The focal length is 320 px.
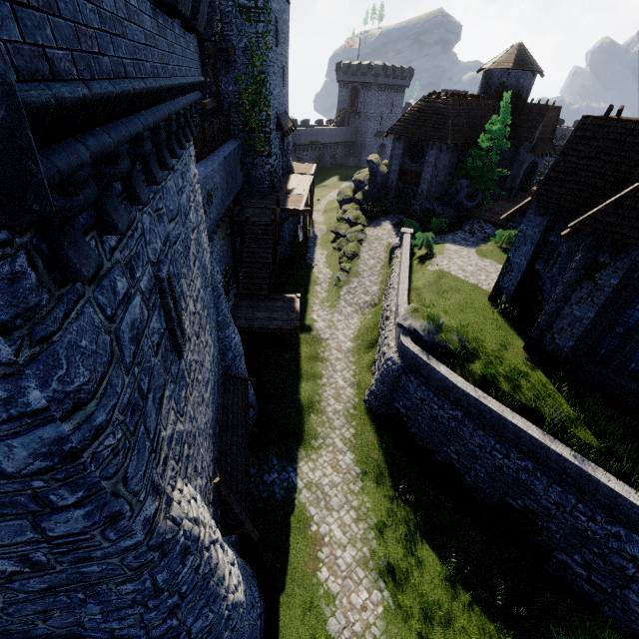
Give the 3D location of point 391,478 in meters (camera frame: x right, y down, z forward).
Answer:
(3.31, 7.28, 14.61)

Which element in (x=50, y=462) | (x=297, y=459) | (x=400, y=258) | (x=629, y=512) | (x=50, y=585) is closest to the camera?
(x=50, y=462)

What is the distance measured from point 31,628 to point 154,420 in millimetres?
3913

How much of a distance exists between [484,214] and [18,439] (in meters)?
36.4

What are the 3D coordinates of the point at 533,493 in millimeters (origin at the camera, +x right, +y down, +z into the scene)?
(7688, 6254, 11469)

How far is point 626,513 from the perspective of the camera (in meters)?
9.98

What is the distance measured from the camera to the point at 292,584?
1151cm

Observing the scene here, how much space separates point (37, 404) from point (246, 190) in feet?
92.3

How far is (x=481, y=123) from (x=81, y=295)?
3912 cm

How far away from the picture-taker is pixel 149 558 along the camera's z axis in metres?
4.48

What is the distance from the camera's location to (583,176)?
13.8 meters

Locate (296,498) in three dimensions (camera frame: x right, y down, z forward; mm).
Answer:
(-1016, 7757, 13828)

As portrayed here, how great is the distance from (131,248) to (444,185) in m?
34.1

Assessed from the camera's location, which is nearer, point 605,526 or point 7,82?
point 7,82

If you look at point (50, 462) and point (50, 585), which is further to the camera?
point (50, 585)

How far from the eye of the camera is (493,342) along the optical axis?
15.4m

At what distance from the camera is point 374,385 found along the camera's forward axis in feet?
54.6

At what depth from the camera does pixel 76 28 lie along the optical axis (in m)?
2.14

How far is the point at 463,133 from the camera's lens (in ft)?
97.3

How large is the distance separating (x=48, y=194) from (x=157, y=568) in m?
5.41

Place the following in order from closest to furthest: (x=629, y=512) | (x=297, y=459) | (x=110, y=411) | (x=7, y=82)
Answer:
(x=7, y=82) → (x=110, y=411) → (x=629, y=512) → (x=297, y=459)

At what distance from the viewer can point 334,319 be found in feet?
77.7

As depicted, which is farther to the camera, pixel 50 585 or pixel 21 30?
pixel 50 585
